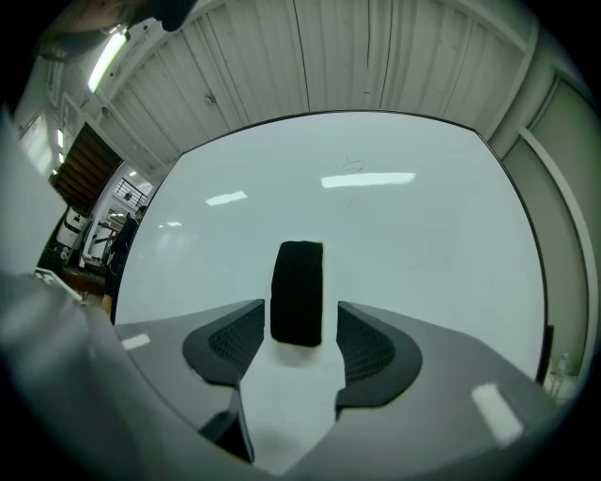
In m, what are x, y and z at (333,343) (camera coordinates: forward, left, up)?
(0.130, -0.035, -0.113)

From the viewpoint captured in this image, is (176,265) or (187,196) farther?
(187,196)

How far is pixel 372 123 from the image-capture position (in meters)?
0.240

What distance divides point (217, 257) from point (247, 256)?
58mm

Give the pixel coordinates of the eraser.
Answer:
[298, 294]

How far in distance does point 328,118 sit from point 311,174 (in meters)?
0.196

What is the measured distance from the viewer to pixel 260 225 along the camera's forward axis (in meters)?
0.205

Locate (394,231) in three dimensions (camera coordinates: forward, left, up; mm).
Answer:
(156, -116, 9)

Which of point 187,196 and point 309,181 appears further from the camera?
point 187,196

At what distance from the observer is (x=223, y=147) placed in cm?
34.1

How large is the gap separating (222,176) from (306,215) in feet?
0.776

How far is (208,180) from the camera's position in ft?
0.966

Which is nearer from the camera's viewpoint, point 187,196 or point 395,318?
point 395,318

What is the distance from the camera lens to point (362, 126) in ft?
0.793

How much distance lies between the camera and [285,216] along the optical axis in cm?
20.1

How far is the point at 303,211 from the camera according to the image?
0.197m

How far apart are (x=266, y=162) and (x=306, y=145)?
0.088 metres

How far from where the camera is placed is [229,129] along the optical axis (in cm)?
139.9
